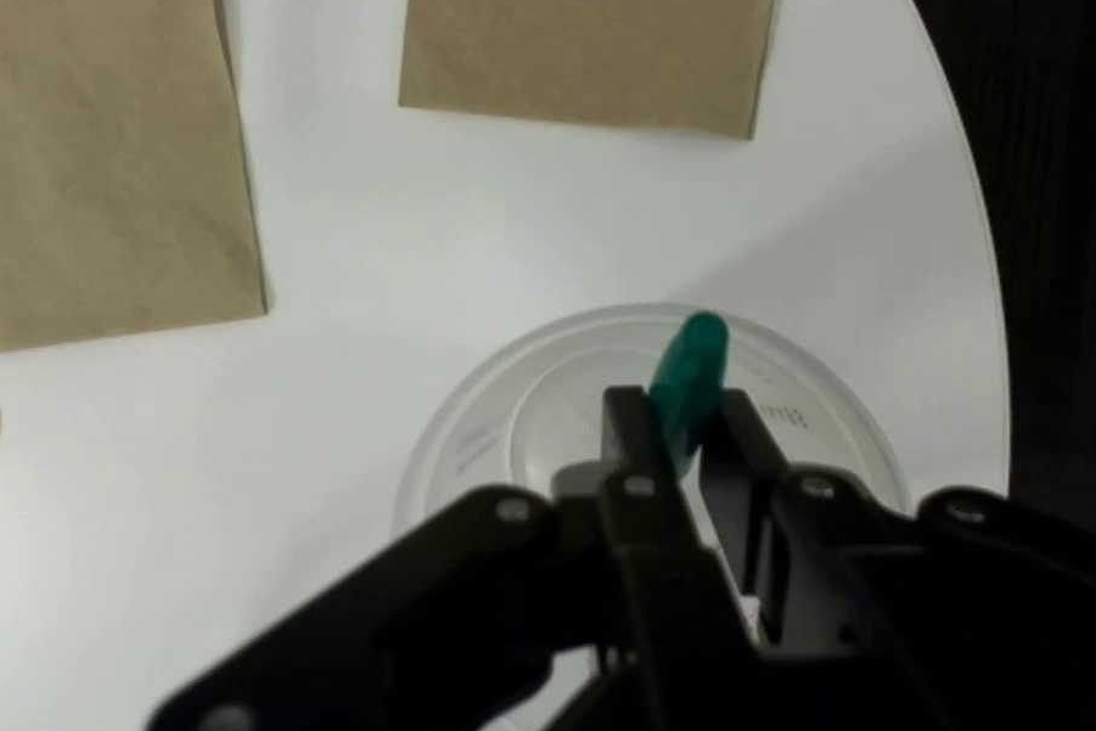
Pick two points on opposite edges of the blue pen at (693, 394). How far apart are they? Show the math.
Actual size ~ 1.3 cm
Endpoints: (654, 375), (718, 407)
Size in the image = sqrt((718 - 654)**2 + (407 - 375)**2) = 72 px
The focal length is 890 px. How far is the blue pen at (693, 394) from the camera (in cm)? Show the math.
Distance from the camera = focal length * actual size / size in the image = 890 * 1.3 / 72 = 16.1 cm
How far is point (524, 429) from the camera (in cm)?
26.3
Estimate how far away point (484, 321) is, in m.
0.267
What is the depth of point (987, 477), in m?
0.262
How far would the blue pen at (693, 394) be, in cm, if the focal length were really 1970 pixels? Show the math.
Distance from the camera = focal length * actual size / size in the image = 1970 * 1.3 / 72 = 35.6 cm
